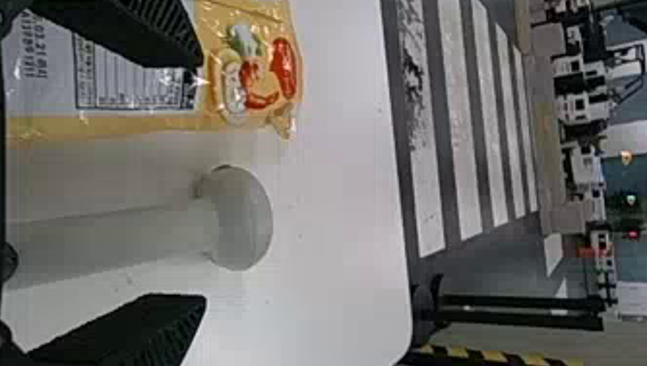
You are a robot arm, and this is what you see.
Query: Which is farther from the spot the photo was taken from, point (574,10) or the scanner at (235,217)?
Result: Between point (574,10) and the scanner at (235,217), the object deeper in the scene is point (574,10).
Query: Is it more than 0.49 ft from the camera to point (208,359)?
Result: yes
Query: Which is farther from the spot the photo was taken from, point (551,264) or point (405,181)?
Result: Looking at point (551,264) and point (405,181), the one further back is point (551,264).
Query: which one closer to camera, point (442,159) or point (214,361)?
Result: Of point (442,159) and point (214,361), the shallower in depth is point (214,361).
Query: How much distance lies between point (551,264) and the scanner at (235,217), point to point, in feet?
Result: Measured point to point, point (551,264) and the scanner at (235,217) are 23.3 ft apart.
Query: From this vantage point, how far off is point (417,250), in feet?
Result: Point (417,250) appears at a camera distance of 7.8 ft.
Query: Please give distance of point (574,10) from point (214,361). I need it in feet.
Result: As the crow flies, point (574,10) to point (214,361) is 30.8 ft.
